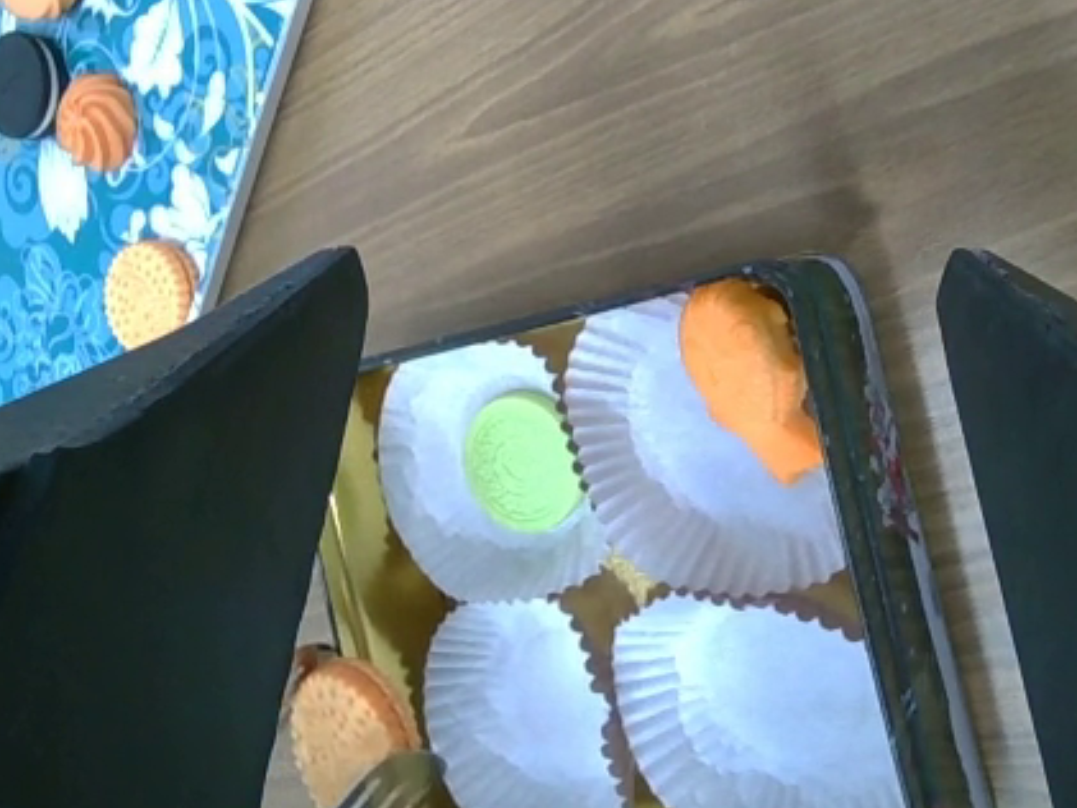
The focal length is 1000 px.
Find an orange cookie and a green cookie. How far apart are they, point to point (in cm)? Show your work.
Orange cookie: pixel (748, 379), depth ≈ 24.8 cm
Green cookie: pixel (523, 464), depth ≈ 30.5 cm
Difference across the image ≈ 7.1 cm
Depth difference = 30.5 - 24.8 = 5.7 cm
Distance = sqrt(difference across the image^2 + depth difference^2) = sqrt(7.1^2 + 5.7^2) = 9.1 cm
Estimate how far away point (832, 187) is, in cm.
26.8
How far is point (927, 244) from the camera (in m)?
0.257
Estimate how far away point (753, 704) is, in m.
0.270
